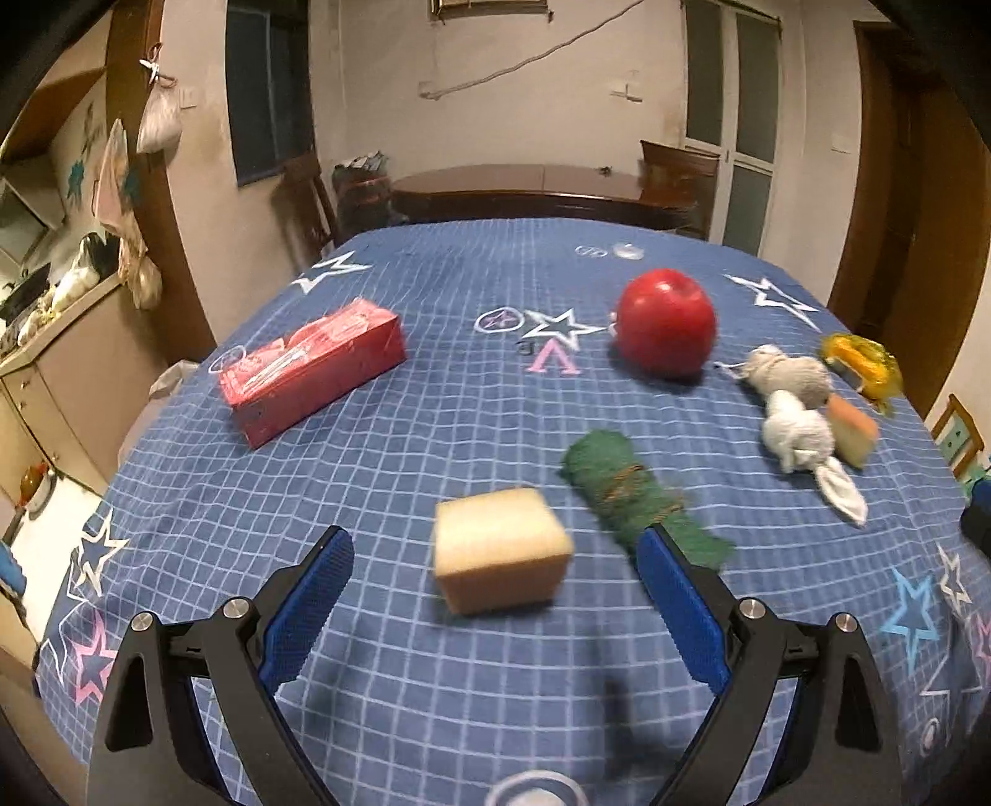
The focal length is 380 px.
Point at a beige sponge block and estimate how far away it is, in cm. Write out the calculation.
Position in the image: (499, 558)
Edges: (432, 562), (571, 539)
Apparent size = √((571 - 432)² + (562 - 539)²) = 141 px
Physical size ≈ 4.8 cm
Distance = focal length × physical size / apparent size = 380 × 4.8 / 141 = 12.9 cm
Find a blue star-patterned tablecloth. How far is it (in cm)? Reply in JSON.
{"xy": [434, 403], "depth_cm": 24.1}
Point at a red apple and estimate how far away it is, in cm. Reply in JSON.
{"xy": [666, 323], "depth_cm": 22.7}
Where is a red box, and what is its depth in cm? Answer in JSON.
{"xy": [310, 366], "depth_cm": 22.2}
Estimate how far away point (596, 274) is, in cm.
40.2
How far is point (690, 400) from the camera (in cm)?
23.9
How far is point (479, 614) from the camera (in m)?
0.143
